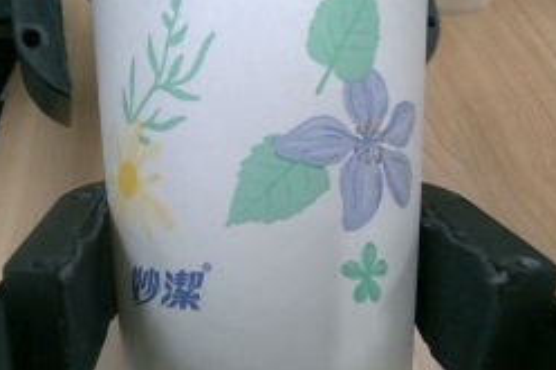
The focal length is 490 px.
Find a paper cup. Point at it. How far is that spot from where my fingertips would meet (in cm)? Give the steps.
Where the fingertips would meet: at (255, 218), depth ≈ 11.2 cm
Paper cup: at (261, 16), depth ≈ 6.8 cm
Forward = object depth - fingertip depth = 6.8 - 11.2 = -4.4 cm
Right of the fingertips ≈ -0.3 cm
Down from the fingertips ≈ -3.1 cm
Distance = sqrt(forward^2 + right^2 + down^2) = sqrt((-4.4)^2 + (-0.3)^2 + (-3.1)^2) = 5.4 cm
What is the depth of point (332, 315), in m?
0.07
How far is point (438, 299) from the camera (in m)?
0.08
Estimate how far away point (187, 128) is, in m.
0.07
